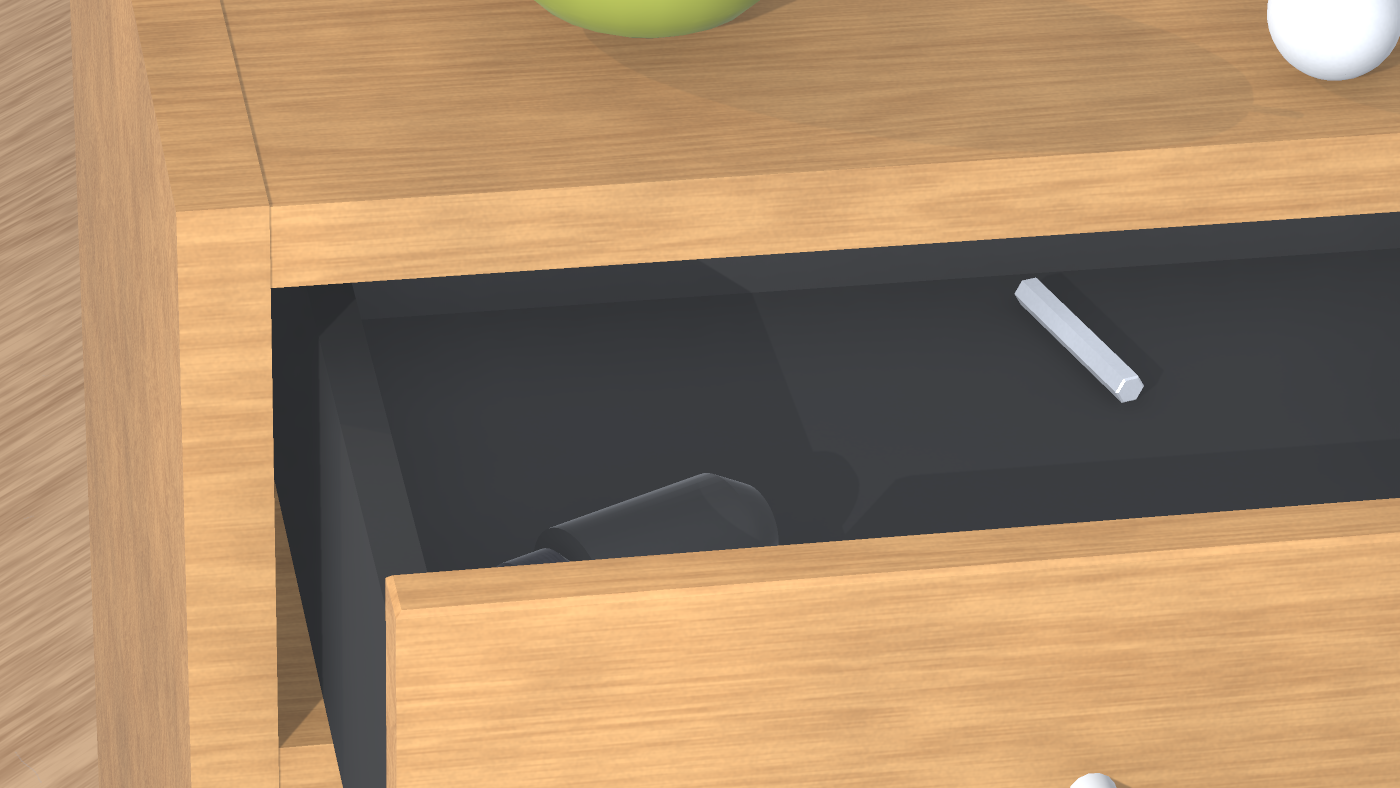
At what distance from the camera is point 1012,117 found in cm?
95.1

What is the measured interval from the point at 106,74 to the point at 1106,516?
0.686ft

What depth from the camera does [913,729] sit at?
872 mm

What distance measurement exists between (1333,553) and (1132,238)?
0.257 m

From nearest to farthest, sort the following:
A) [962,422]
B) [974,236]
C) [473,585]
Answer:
[473,585], [974,236], [962,422]

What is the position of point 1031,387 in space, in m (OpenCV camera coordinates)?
(0.065, -0.001, 1.081)

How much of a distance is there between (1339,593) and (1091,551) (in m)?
0.042

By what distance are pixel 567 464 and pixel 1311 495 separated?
14.1cm

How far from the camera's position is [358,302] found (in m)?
1.095

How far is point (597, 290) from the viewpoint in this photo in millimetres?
1104

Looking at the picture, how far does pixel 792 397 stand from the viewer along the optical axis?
3.528 feet

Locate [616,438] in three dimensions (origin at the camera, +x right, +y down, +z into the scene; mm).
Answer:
(-16, 9, 1060)

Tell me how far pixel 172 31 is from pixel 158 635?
0.404 ft

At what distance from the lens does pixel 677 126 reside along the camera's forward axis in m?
0.946

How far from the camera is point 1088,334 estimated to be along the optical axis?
3.571 feet

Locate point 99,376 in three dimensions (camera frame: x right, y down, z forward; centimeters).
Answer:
(-12.5, -0.4, 114.8)

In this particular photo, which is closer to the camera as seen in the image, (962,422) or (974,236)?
(974,236)

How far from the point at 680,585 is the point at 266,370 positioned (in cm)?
11.1

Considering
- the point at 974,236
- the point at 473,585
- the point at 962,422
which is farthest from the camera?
the point at 962,422

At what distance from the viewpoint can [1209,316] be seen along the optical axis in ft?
3.631

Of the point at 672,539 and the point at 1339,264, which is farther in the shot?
the point at 1339,264

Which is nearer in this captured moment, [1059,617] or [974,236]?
[1059,617]

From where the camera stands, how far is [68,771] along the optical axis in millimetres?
2720
